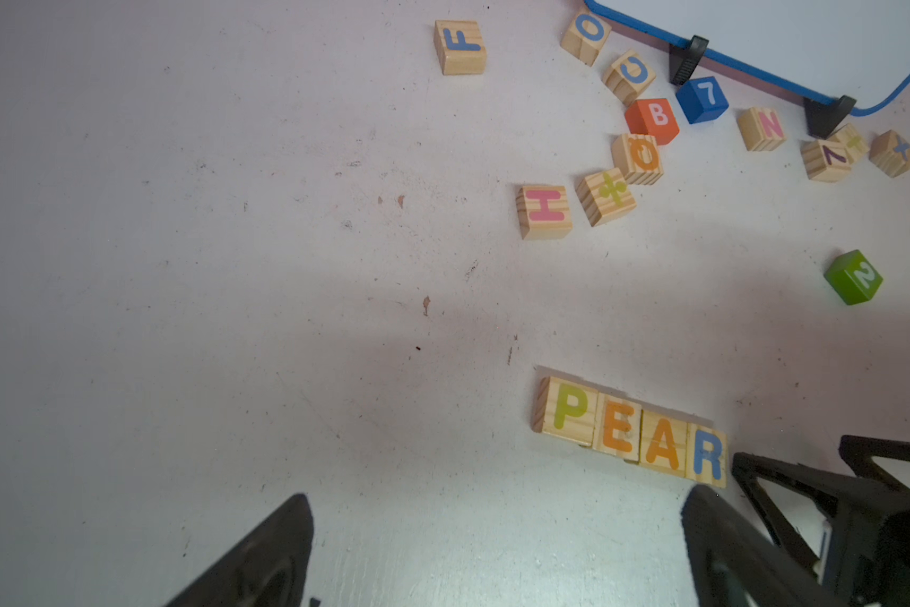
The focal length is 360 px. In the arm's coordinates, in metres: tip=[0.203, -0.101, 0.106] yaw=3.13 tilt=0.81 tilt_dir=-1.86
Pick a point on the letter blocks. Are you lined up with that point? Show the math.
Letter blocks: pixel (628, 427)
Going straight down, the gripper lands at: (432, 474)
Offset right in the picture ≈ 0.108 m
Offset up in the picture ≈ 0.021 m
Picture right, in the arm's axes = (cos(yaw), sin(yaw)) = (cos(3.13), sin(3.13)) = (-1.000, 0.012)
Picture up, in the arm's axes = (-sin(yaw), cos(yaw)) = (-0.012, -1.000)
Move = offset right * picture right + offset up * picture up = 0.108 * (-1.000, 0.012) + 0.021 * (-0.012, -1.000) = (-0.108, -0.020) m
Target = tip + move = (0.203, -0.101) + (-0.108, -0.020) = (0.095, -0.121) m
Length of the move = sqrt((-0.108)^2 + (-0.020)^2) = 0.110 m
Lined up (within 0.02 m)? 0.110 >= 0.02, so no
